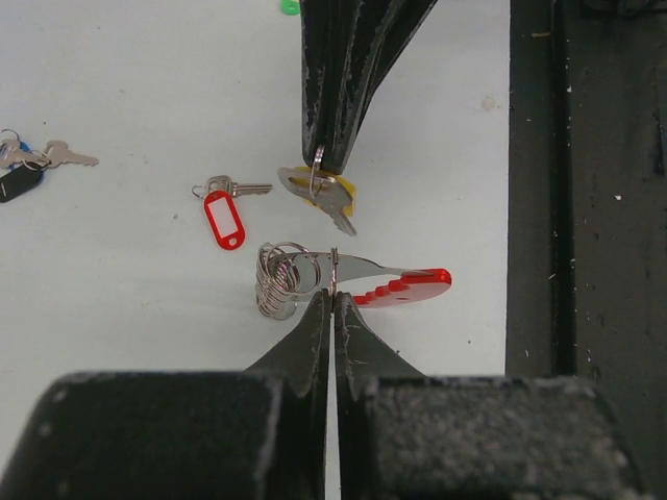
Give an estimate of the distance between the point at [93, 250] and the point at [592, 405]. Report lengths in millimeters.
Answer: A straight line from the point at [93, 250] to the point at [592, 405] would be 352 mm long.
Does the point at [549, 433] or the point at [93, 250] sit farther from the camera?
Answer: Between the point at [549, 433] and the point at [93, 250], the object deeper in the scene is the point at [93, 250].
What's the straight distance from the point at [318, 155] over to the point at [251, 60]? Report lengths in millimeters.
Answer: distance from the point at [318, 155] to the point at [251, 60] is roughly 273 mm
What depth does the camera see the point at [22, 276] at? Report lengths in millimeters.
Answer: In camera coordinates, the point at [22, 276] has a depth of 315 mm.
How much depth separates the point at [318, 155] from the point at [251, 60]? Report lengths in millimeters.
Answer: Relative to the point at [318, 155], the point at [251, 60] is further back by 227 mm.
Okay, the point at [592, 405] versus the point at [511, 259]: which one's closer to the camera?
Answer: Of the point at [511, 259] and the point at [592, 405], the one nearer the lens is the point at [592, 405].
